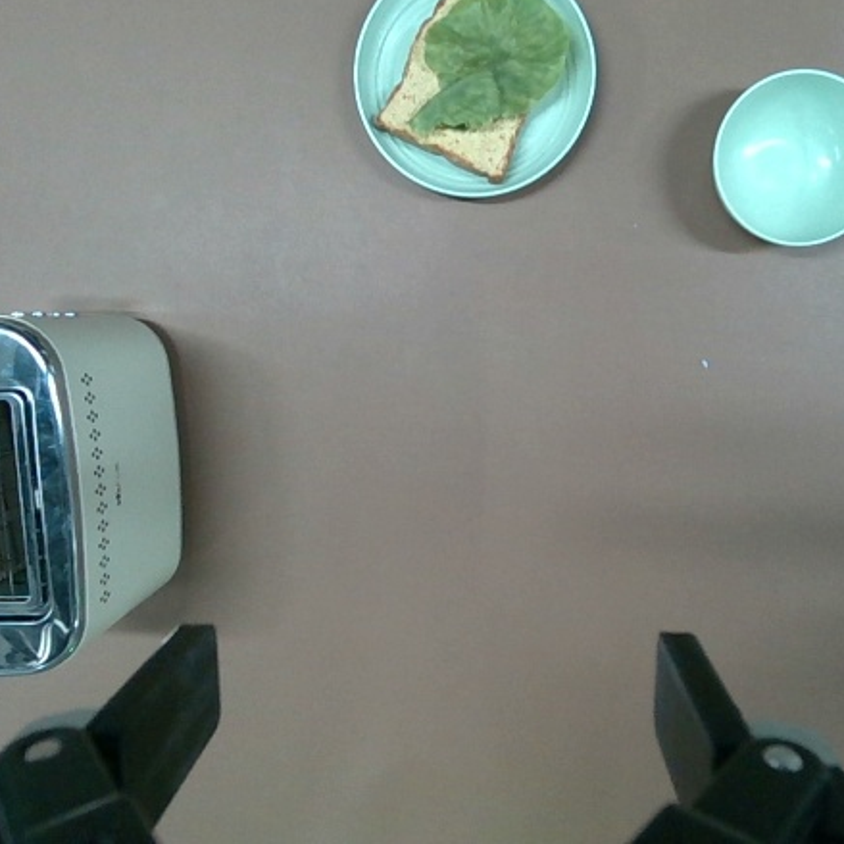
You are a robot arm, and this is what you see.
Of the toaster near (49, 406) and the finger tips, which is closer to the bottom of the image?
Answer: The finger tips
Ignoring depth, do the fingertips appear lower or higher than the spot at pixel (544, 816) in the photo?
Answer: Higher
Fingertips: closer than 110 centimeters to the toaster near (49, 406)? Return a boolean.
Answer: True
